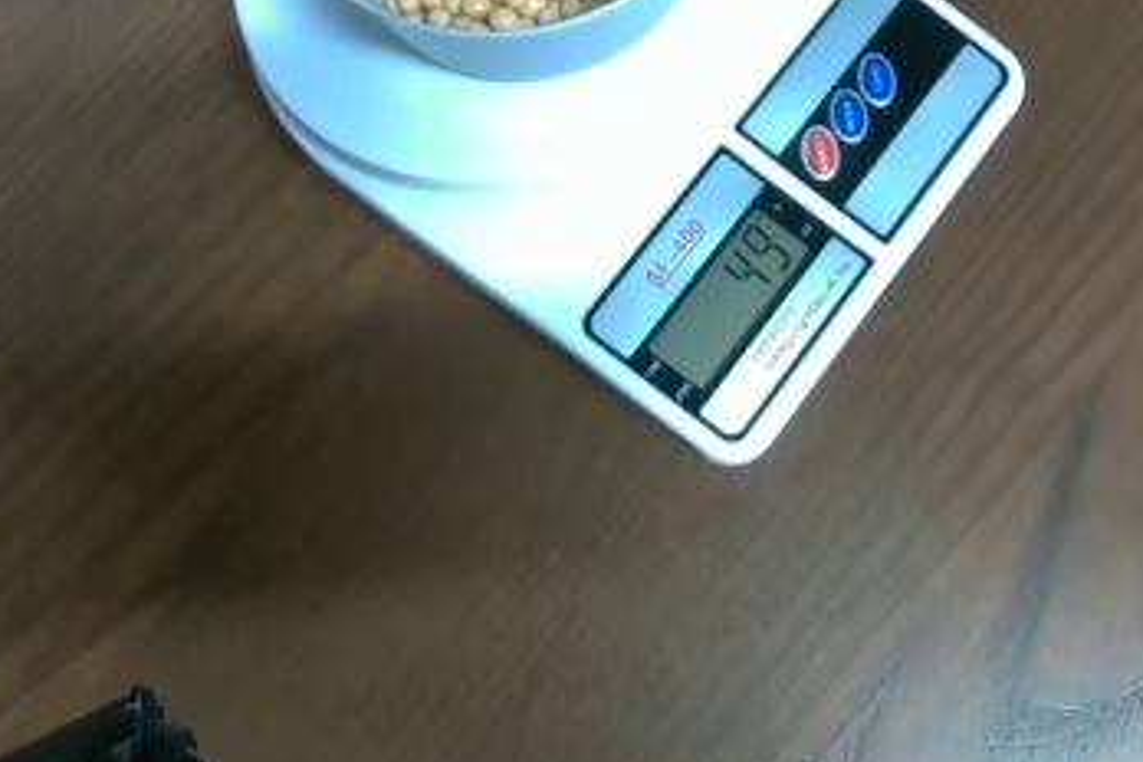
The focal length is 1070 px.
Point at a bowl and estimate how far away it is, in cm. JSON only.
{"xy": [504, 57], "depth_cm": 26.6}
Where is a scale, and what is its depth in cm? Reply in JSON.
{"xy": [684, 198], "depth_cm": 30.4}
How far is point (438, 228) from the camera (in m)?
0.300
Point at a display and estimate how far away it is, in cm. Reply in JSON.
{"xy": [757, 264], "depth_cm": 30.4}
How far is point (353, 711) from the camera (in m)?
0.296
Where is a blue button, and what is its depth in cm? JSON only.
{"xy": [845, 113], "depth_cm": 31.2}
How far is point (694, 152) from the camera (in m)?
0.306
